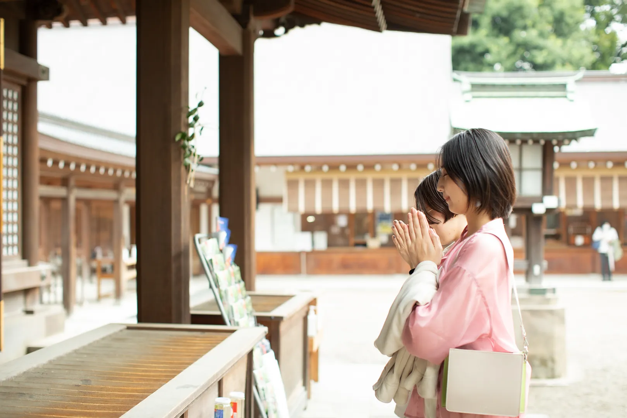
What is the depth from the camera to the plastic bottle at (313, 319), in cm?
494.9
